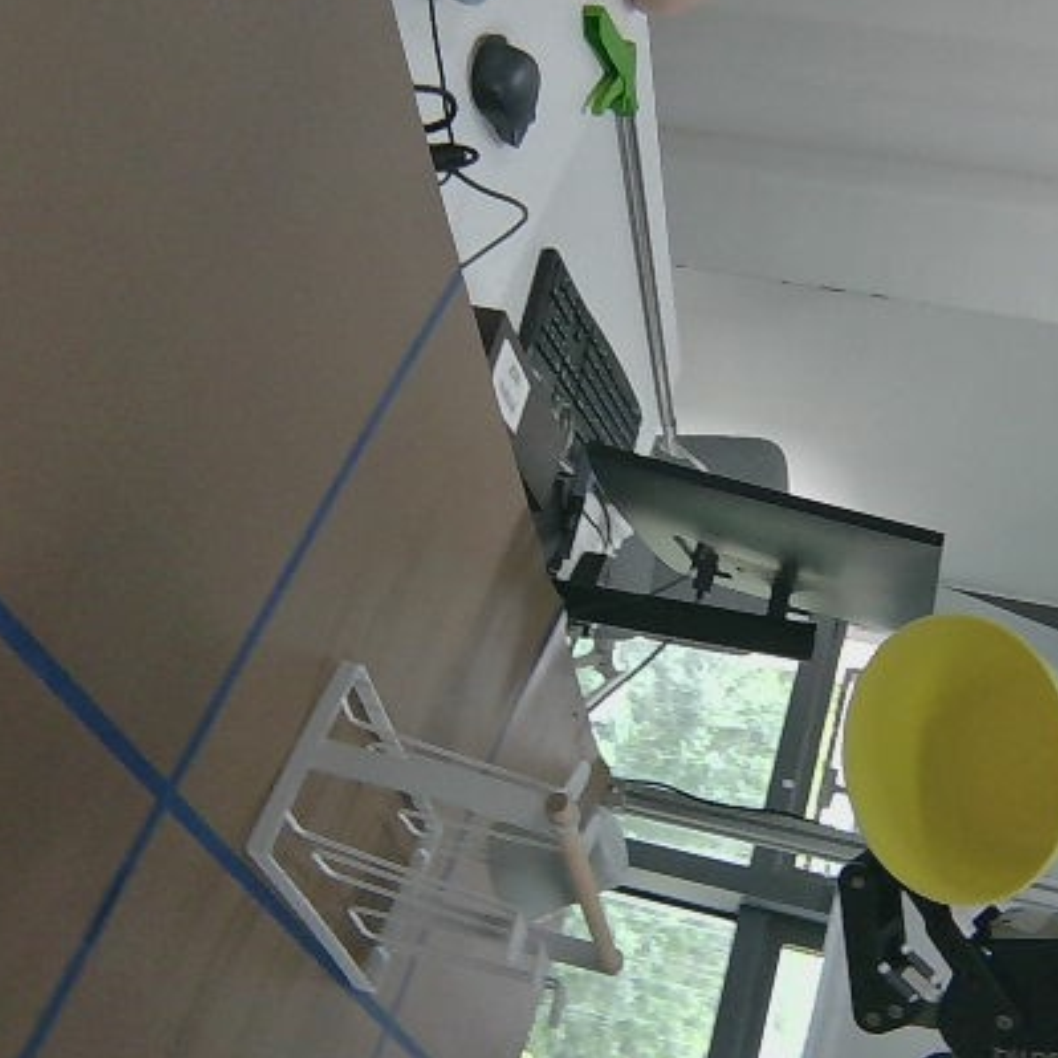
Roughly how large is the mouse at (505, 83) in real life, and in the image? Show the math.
Actual span ≈ 9.0 cm
Endpoints: (505, 38), (505, 141)
Span in pixels = 141 − 38 = 103 px
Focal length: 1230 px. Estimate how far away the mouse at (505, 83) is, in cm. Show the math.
Distance = focal length × actual span ÷ span in pixels = 1230 × 9.0 ÷ 103 = 107.5 cm
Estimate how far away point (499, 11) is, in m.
1.097
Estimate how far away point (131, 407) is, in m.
0.525
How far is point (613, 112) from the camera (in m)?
1.406
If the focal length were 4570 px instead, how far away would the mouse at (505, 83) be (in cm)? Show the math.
Distance = focal length × actual span ÷ span in pixels = 4570 × 9.0 ÷ 103 = 399.3 cm
